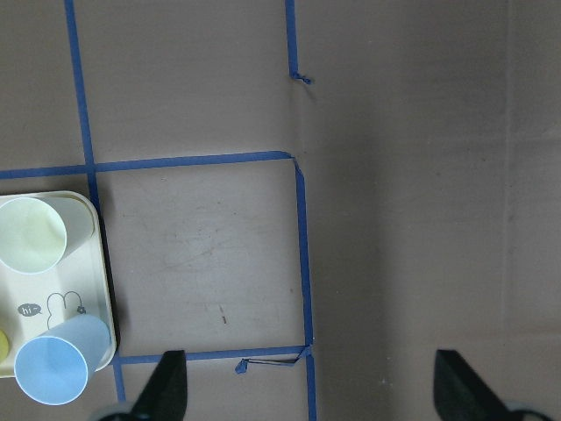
Input: Sideways distance, fingertips to the light blue cup?
A) left: 275 mm
B) right: 275 mm
Output: A
Input: Forward gap along the gripper's axis between gripper tips and the light blue cup?
A) 153 mm
B) 1008 mm
C) 538 mm
D) 287 mm
Output: D
Input: Which vertical way does the arm shift, in its camera's picture, to aim straight at the light blue cup?
A) up
B) down
Output: B
